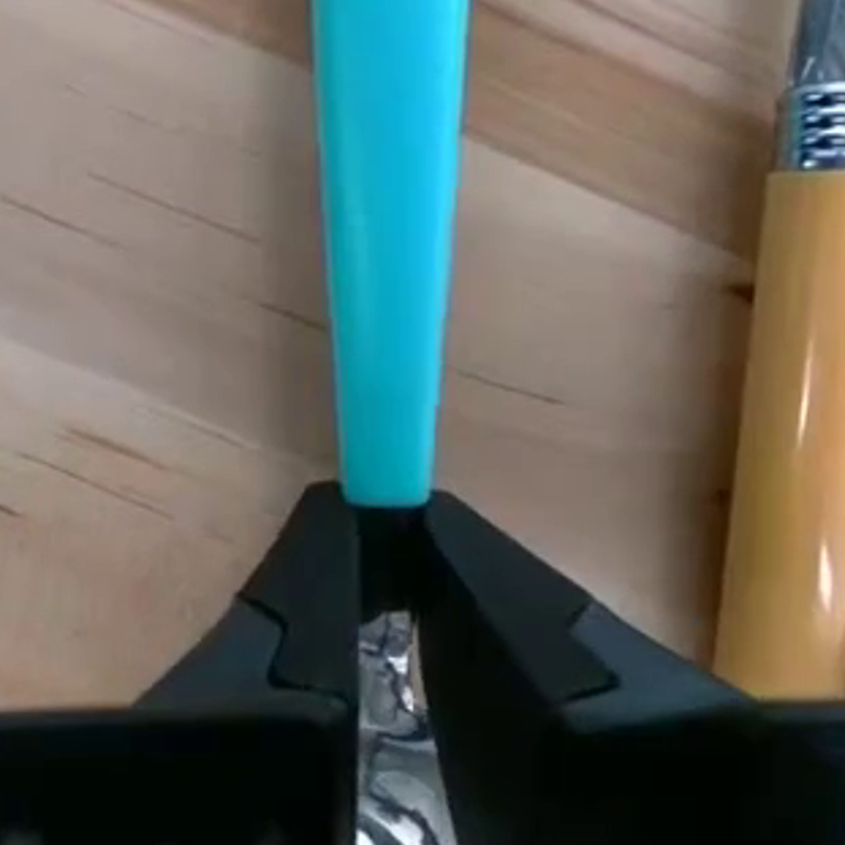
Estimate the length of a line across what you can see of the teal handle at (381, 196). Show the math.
True span ≈ 1.3 cm
Edge pixels: (321, 196), (455, 196)
Span in pixels = 455 - 321 = 134 px
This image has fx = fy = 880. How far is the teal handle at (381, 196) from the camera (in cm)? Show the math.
Depth = focal length * true span / span in pixels = 880 * 1.3 / 134 = 8.5 cm
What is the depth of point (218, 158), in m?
0.10
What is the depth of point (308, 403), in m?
0.11
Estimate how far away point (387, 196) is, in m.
0.08
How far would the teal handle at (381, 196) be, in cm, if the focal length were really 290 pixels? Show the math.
Depth = focal length * true span / span in pixels = 290 * 1.3 / 134 = 2.8 cm
